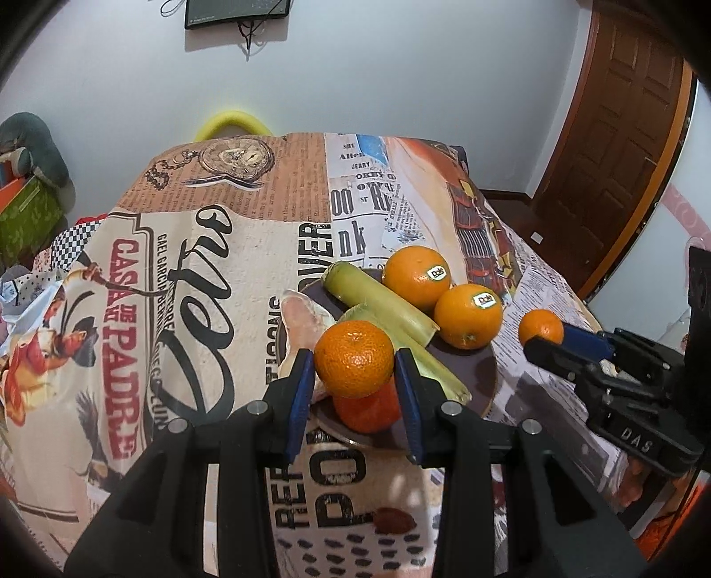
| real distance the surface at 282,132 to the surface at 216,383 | 1143 mm |
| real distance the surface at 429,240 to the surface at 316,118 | 1004 mm |
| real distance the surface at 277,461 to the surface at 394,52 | 1351 mm |
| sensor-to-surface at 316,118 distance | 1028 mm |
